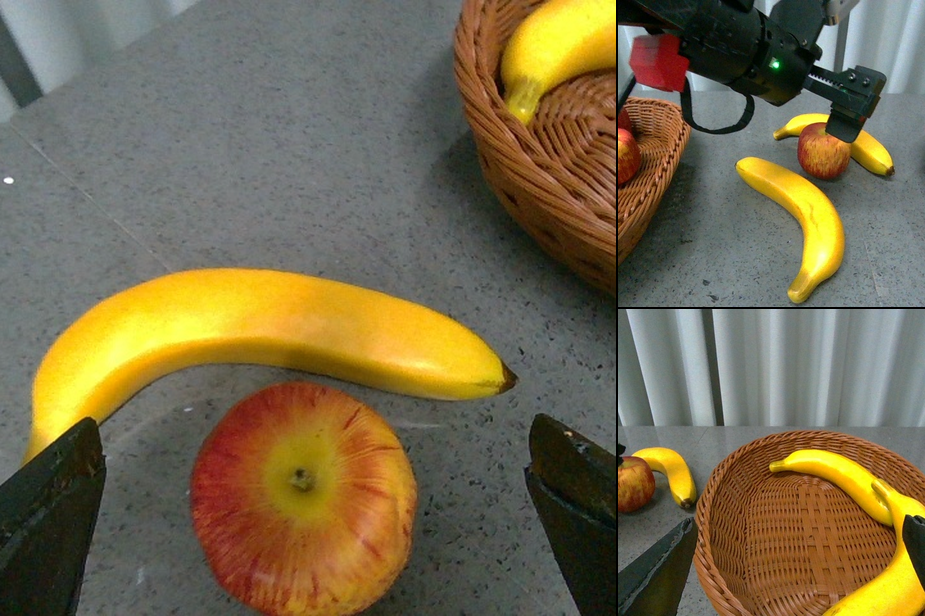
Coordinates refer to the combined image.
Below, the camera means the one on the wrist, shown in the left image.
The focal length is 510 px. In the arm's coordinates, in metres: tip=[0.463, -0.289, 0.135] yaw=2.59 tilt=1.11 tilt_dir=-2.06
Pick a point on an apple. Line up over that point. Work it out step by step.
Apple: pixel (304, 497)
Going straight down, the gripper lands at: (307, 486)
Error right in the picture ≈ -0.001 m
Error up in the picture ≈ -0.003 m
Picture right, in the arm's axes = (cos(yaw), sin(yaw)) = (cos(2.59), sin(2.59)) = (-0.852, 0.524)
Picture up, in the arm's axes = (-sin(yaw), cos(yaw)) = (-0.524, -0.852)
Move = error right · picture right + error up · picture up = -0.001 · (-0.852, 0.524) + (-0.003) · (-0.524, -0.852) = (0.002, 0.002) m
Target = tip + move = (0.463, -0.289) + (0.002, 0.002) = (0.465, -0.287) m
Distance to move = √(0.002² + 0.002²) = 0.003 m
Lined up to begin with (within 0.02 m)? 0.003 < 0.02, so yes
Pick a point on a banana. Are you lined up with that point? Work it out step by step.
Banana: pixel (261, 329)
Going straight down, the gripper lands at: (307, 486)
Error right in the picture ≈ -0.016 m
Error up in the picture ≈ 0.068 m
Picture right, in the arm's axes = (cos(yaw), sin(yaw)) = (cos(2.59), sin(2.59)) = (-0.852, 0.524)
Picture up, in the arm's axes = (-sin(yaw), cos(yaw)) = (-0.524, -0.852)
Move = error right · picture right + error up · picture up = -0.016 · (-0.852, 0.524) + 0.068 · (-0.524, -0.852) = (-0.022, -0.066) m
Target = tip + move = (0.463, -0.289) + (-0.022, -0.066) = (0.441, -0.355) m
Distance to move = √((-0.022)² + (-0.066)²) = 0.070 m
Lined up (within 0.02 m)? 0.070 ≥ 0.02, so no
